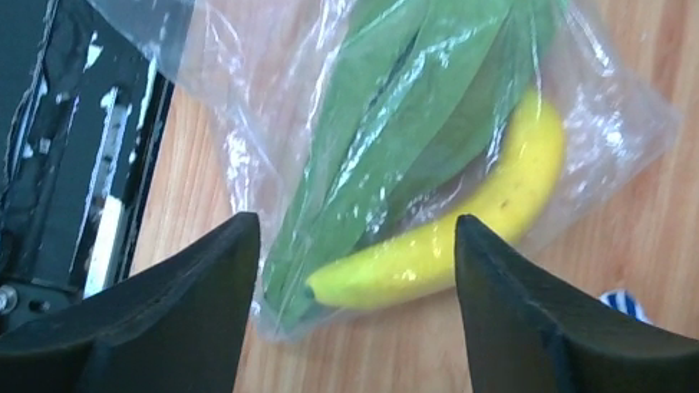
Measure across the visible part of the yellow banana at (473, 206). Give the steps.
Physical size ≈ 13.6 cm
Opposite edges: (352, 309), (564, 131)
Apparent size = √((564 - 352)² + (309 - 131)²) = 277 px
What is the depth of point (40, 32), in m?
0.307
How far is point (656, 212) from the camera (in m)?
0.305
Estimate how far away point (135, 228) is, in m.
0.303
